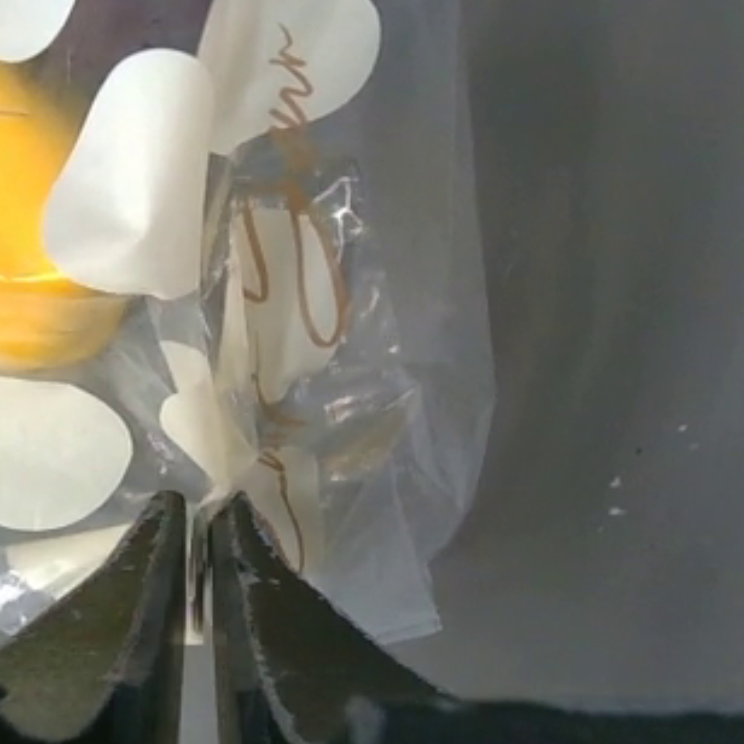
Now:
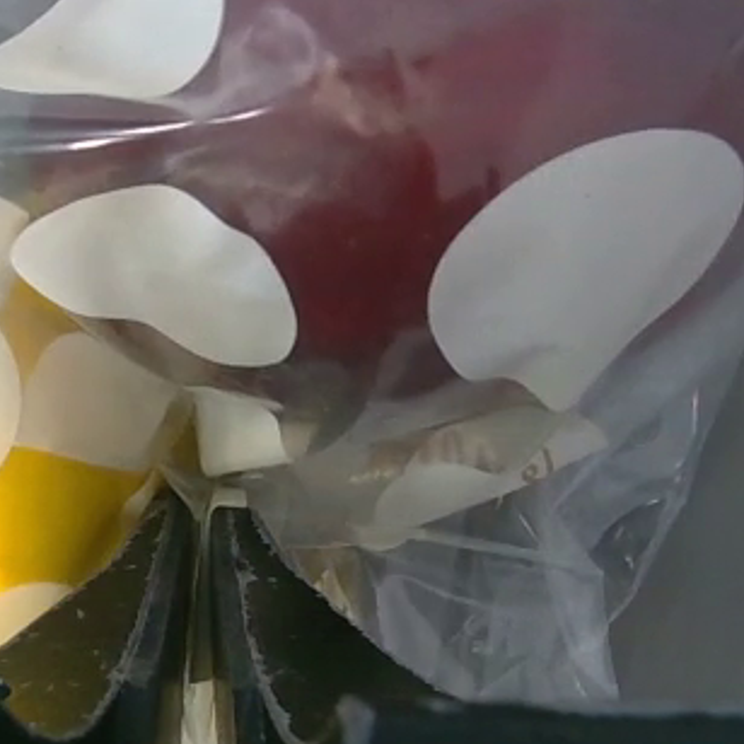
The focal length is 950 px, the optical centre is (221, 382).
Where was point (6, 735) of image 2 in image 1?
on the gripper
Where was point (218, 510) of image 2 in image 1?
on the gripper
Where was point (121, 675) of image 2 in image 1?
on the gripper
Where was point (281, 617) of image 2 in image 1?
on the gripper
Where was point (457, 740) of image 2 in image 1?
on the gripper
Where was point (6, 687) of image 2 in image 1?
on the gripper
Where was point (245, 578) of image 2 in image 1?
on the gripper
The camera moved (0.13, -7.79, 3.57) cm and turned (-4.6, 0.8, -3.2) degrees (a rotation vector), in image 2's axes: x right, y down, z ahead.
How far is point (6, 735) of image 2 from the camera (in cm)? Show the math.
In image 1: it moves with the camera, so can't triangulate
Estimated depth ≈ 3.8 cm
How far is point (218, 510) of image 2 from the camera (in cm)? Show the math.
In image 1: it moves with the camera, so can't triangulate
Estimated depth ≈ 13.4 cm
